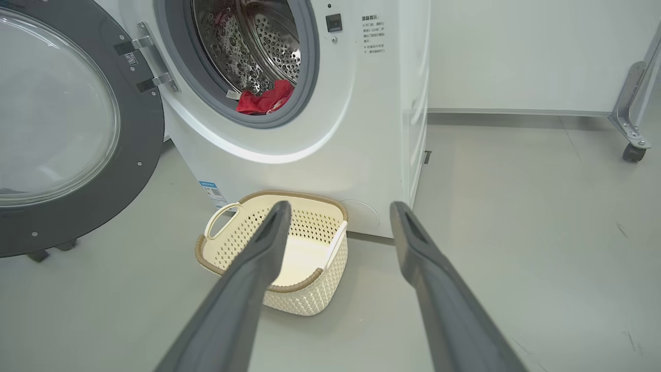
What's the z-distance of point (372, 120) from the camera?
43.3 cm.
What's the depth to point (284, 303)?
50.5 cm, roughly.
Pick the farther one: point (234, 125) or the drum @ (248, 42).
I think the drum @ (248, 42).
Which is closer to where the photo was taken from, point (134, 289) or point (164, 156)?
Point (134, 289) is closest.
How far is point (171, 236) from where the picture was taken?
Its depth is about 81.0 cm.
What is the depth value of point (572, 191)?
Point (572, 191) sits about 66.7 cm away.
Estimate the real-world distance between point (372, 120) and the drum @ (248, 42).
Roughly 47.2 cm.
